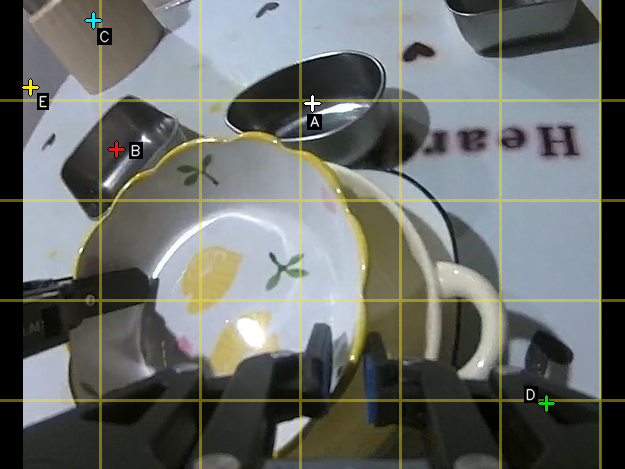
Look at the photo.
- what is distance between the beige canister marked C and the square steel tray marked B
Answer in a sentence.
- Measured in 3D, the distance from the beige canister marked C to the square steel tray marked B is 201 mm.
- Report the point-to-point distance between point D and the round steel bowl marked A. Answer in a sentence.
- The 3D distance between point D and the round steel bowl marked A comes to 278 mm.
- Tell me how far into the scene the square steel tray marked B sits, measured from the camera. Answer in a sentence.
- The image puts the square steel tray marked B at a depth of 395 mm.
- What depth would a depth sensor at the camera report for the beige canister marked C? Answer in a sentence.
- The beige canister marked C appears at a camera distance of 447 mm.
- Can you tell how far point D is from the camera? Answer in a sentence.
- Point D has a depth from the camera of 69 mm.
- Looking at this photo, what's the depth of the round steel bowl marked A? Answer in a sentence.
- The distance between the lens and the round steel bowl marked A is 313 mm.
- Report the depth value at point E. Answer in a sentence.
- The depth of point E is 933 mm.
